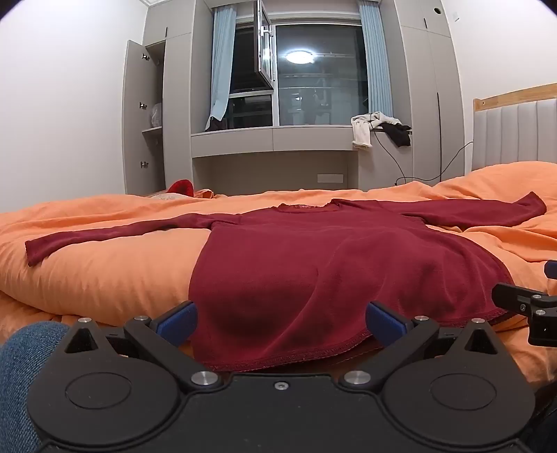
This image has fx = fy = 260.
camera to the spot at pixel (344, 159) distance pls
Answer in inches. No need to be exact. 98 in
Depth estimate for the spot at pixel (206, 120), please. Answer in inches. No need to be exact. 89 in
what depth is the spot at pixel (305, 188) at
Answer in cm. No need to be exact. 259 cm
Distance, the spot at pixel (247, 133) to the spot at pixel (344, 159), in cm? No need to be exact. 102 cm
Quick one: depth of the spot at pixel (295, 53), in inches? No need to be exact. 97 in
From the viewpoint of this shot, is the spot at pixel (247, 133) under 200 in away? Yes
